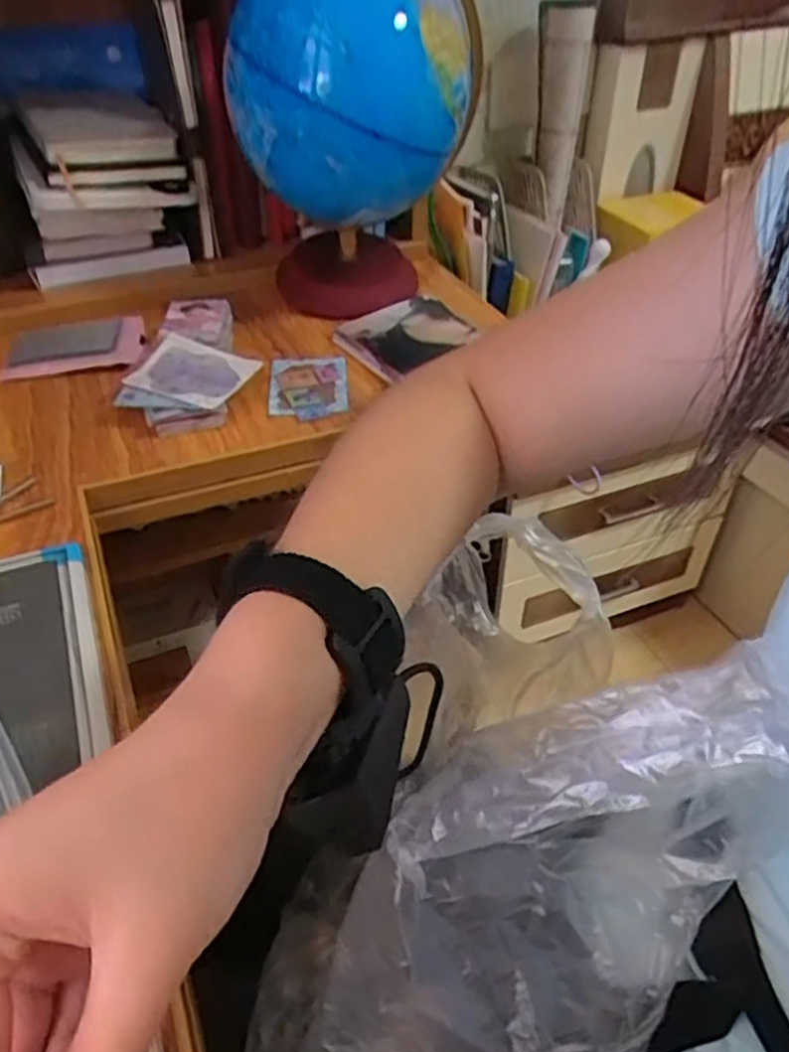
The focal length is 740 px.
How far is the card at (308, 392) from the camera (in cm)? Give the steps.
Edge pixels: (268, 388), (348, 388)
True size ≈ 7.4 cm
Apparent size = 348 - 268 = 80 px
Depth = focal length · true size / apparent size = 740 · 7.4 / 80 = 68.5 cm
